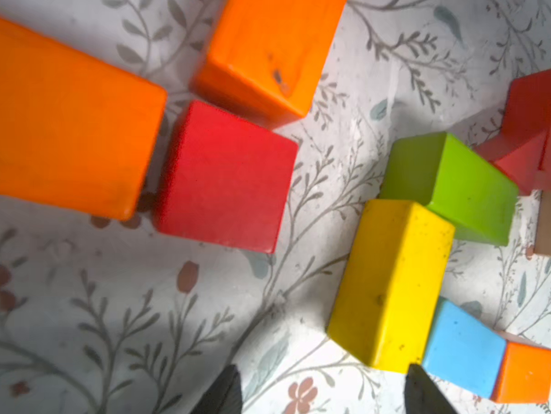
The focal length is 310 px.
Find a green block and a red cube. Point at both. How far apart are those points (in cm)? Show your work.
Green block: at (438, 174), depth ≈ 11.8 cm
Red cube: at (225, 179), depth ≈ 7.6 cm
Offset across the image ≈ 6.9 cm
Depth offset = 11.8 - 7.6 = 4.2 cm
Total distance = √(offset across the image² + depth offset²) = √(6.9² + 4.2²) = 8.1 cm
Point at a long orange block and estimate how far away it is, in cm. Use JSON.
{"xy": [12, 117], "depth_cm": 5.5}
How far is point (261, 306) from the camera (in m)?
0.11
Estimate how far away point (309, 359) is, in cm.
12.5
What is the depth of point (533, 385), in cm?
16.8
